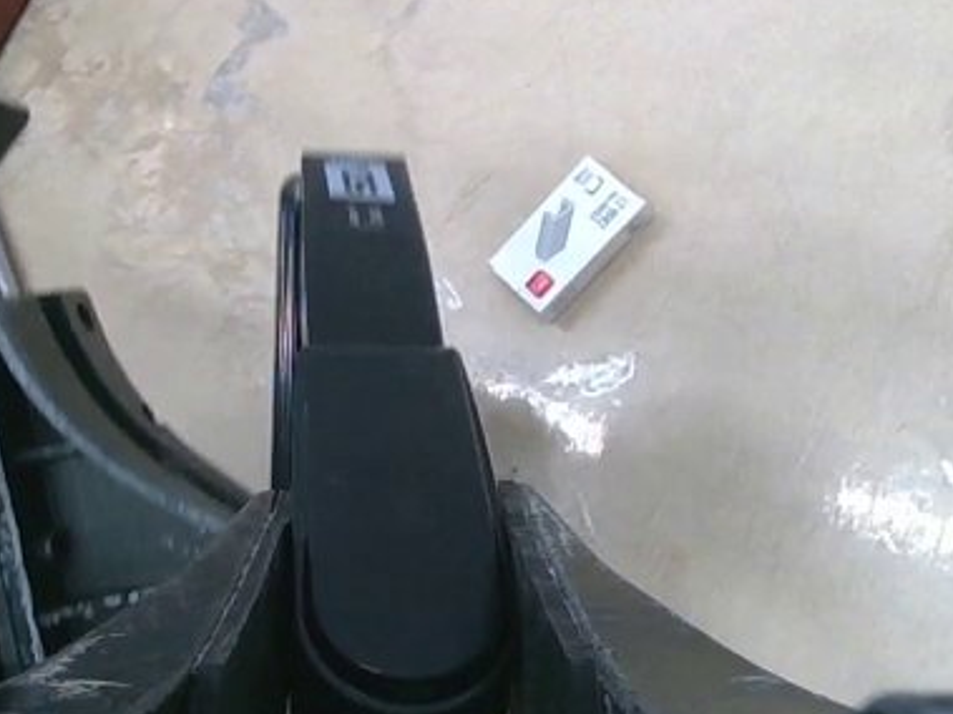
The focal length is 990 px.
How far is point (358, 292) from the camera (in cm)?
17.6
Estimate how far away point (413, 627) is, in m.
0.120
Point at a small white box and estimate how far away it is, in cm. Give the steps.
Pixel: (594, 209)
Endpoints: (519, 293), (621, 182)
Apparent size = sqrt((621 - 519)**2 + (293 - 182)**2) = 151 px
Actual size ~ 5.3 cm
Depth = focal length * actual size / apparent size = 990 * 5.3 / 151 = 34.7 cm
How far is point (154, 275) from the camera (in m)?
0.462
